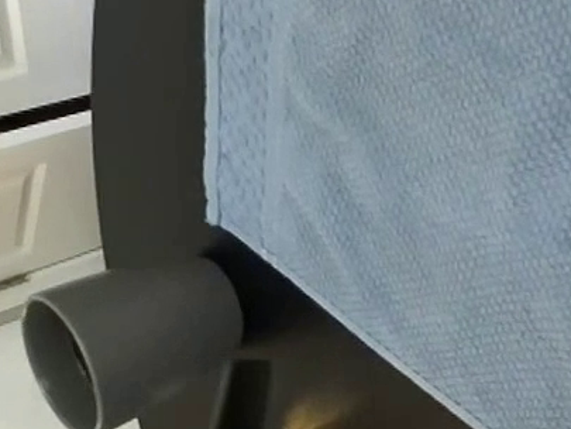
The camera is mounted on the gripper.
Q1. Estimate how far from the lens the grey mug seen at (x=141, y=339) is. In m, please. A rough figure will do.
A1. 0.58 m, roughly.

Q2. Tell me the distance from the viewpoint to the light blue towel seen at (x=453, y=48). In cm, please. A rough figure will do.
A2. Around 42 cm.

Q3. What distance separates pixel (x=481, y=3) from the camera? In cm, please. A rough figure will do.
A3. Depth: 40 cm.

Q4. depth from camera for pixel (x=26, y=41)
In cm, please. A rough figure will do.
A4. Around 200 cm.

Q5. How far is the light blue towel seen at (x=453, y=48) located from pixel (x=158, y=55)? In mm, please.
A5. Just about 236 mm.

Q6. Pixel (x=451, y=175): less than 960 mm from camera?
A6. Yes.

